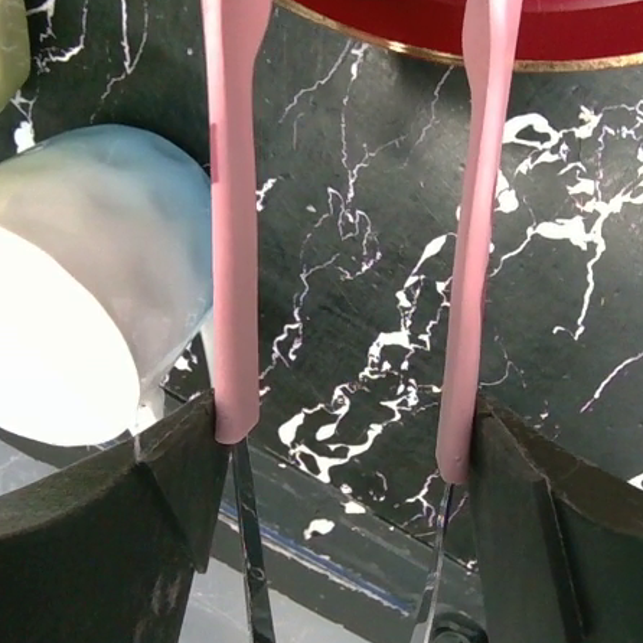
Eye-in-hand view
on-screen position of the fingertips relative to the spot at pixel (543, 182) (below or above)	below
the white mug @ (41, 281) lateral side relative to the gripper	left
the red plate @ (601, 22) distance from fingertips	12.5 cm
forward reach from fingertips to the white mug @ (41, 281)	3.8 cm
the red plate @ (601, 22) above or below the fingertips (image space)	above
